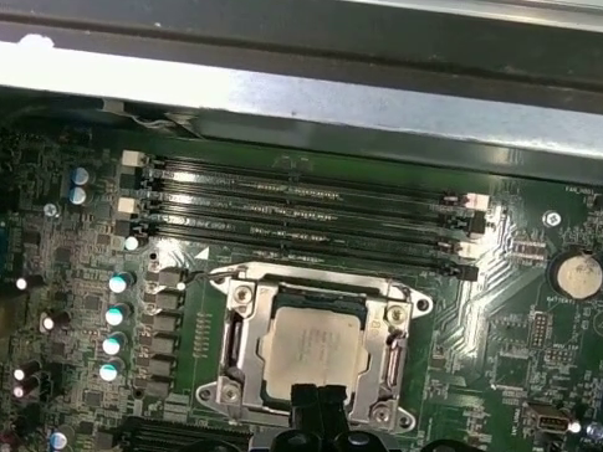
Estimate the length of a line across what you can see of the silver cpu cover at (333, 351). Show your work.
Real span ≈ 8.1 cm
Edge pixels: (224, 338), (403, 360)
Apparent span = √((403 − 224)² + (360 − 338)²) = 180 px
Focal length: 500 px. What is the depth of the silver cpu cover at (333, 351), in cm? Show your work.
Distance from the camera = focal length × real span ÷ apparent span = 500 × 8.1 ÷ 180 = 22.5 cm
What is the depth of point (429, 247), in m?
0.22
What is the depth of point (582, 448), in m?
0.23
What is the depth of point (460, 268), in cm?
21.6
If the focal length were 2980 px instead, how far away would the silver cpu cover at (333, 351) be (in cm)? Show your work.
Distance from the camera = focal length × real span ÷ apparent span = 2980 × 8.1 ÷ 180 = 134.1 cm
